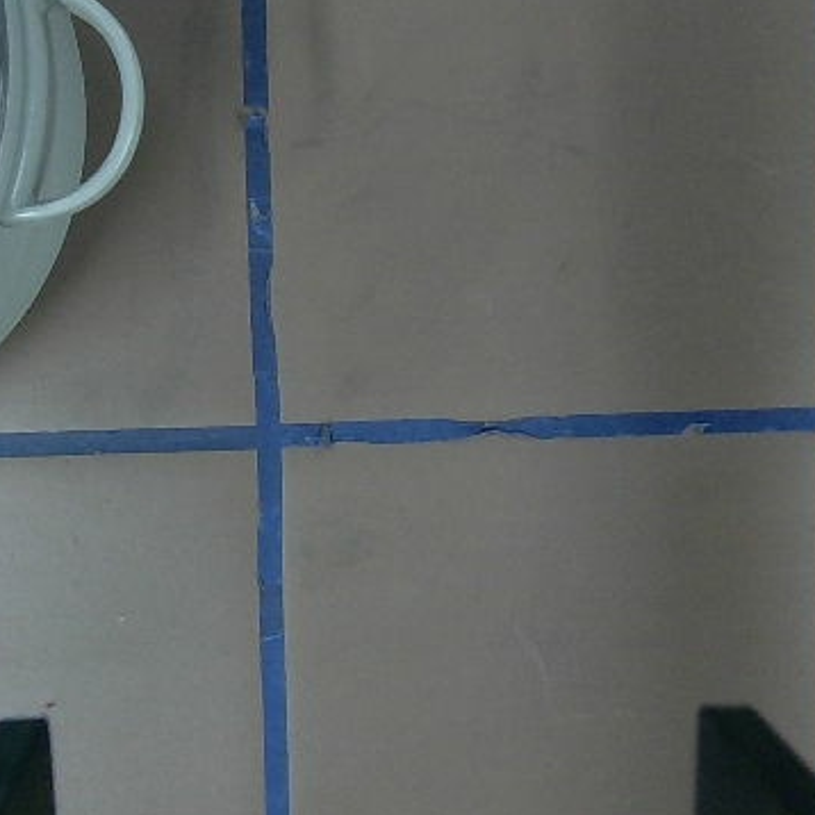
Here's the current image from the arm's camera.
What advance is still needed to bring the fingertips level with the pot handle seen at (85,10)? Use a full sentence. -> Along the gripper's pointing direction, the pot handle seen at (85,10) lies ahead of the fingertips by 16.1cm.
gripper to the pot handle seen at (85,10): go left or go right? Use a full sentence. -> Relative to the gripper, the pot handle seen at (85,10) is on the left.
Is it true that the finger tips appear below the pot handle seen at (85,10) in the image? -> Yes.
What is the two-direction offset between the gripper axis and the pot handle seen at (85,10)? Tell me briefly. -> Shift 7.1cm left and 13.9cm up.
